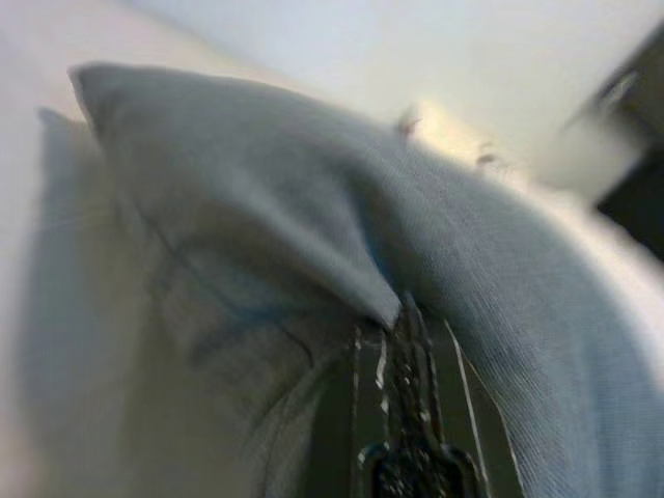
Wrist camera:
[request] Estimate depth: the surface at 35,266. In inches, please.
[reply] 9.8 inches
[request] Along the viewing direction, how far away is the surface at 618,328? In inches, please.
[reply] 5.2 inches
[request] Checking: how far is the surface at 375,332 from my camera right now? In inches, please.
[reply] 3.6 inches
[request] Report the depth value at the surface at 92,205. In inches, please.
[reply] 11.9 inches
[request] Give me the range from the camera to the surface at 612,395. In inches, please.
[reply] 4.6 inches
